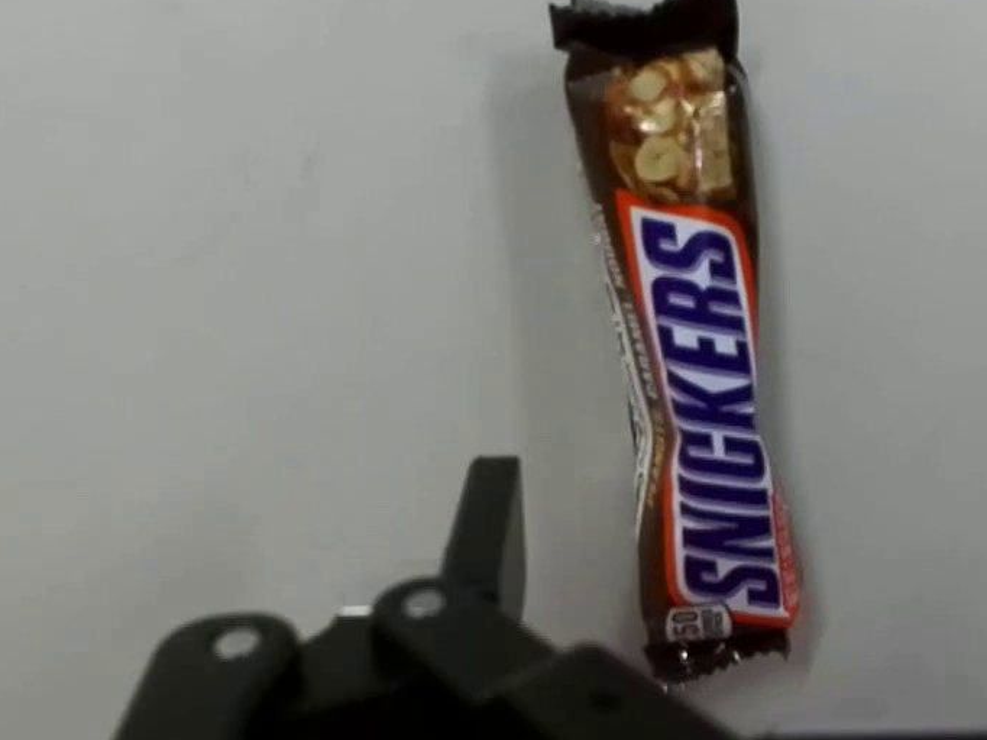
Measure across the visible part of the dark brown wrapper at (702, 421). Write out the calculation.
Real size ≈ 12.3 cm
Edge pixels: (643, 9), (737, 660)
Size in the image = √((737 − 643)² + (660 − 9)²) = 658 px
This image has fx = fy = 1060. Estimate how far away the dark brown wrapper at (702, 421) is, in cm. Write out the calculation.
Depth = focal length × real size / size in the image = 1060 × 12.3 / 658 = 19.8 cm
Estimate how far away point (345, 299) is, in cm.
20.2
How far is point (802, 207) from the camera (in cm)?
21.0
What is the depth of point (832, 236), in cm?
21.2
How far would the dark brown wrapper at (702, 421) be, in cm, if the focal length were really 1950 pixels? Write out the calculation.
Depth = focal length × real size / size in the image = 1950 × 12.3 / 658 = 36.5 cm
